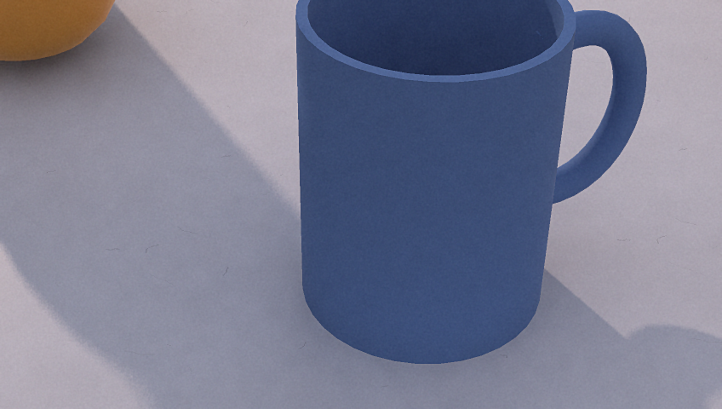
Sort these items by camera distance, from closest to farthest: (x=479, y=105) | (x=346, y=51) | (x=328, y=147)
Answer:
(x=479, y=105) < (x=328, y=147) < (x=346, y=51)

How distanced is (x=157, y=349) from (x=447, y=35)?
122mm

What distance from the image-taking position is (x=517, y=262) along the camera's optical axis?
1.029ft

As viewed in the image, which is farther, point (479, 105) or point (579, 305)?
point (579, 305)

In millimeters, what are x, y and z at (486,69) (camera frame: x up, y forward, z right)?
(39, 341, 37)

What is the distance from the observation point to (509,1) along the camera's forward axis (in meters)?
0.324

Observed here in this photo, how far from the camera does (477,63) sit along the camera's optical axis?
0.341 metres

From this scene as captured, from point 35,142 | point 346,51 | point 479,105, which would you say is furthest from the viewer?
point 35,142

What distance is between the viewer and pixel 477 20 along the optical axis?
0.333m

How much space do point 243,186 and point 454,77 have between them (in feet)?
0.445

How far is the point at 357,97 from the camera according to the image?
28.0 centimetres

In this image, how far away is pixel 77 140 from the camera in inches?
16.24

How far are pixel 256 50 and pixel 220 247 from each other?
12.6cm

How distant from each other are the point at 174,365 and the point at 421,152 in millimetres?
96

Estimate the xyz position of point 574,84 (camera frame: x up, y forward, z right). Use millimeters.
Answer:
(46, 447, 81)

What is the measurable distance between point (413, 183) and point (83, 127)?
174 mm

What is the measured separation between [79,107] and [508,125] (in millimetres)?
203

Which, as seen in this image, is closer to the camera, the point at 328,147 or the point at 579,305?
the point at 328,147

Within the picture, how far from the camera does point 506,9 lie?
0.326m

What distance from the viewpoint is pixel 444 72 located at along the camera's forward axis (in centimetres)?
34.6

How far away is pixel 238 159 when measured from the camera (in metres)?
0.404

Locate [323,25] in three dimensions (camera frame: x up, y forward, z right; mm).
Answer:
(49, 318, -10)

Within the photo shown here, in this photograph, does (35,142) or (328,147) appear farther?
(35,142)
